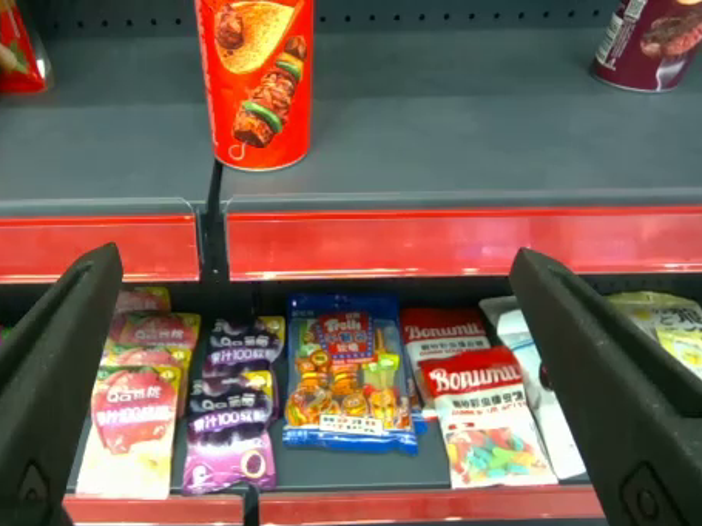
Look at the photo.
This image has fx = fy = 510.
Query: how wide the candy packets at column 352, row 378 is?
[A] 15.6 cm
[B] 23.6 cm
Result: A
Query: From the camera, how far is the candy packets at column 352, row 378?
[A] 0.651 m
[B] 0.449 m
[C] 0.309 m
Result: A
